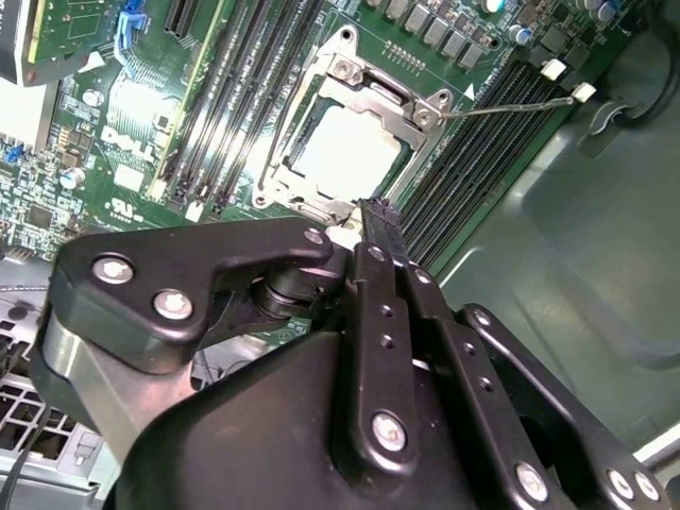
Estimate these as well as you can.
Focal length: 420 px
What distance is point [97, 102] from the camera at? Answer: 198 mm.
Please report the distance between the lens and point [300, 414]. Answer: 69 mm.
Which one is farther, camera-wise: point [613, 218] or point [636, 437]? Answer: Point [613, 218].
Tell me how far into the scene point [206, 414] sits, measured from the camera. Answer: 61 mm.
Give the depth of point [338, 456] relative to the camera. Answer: 64 mm.
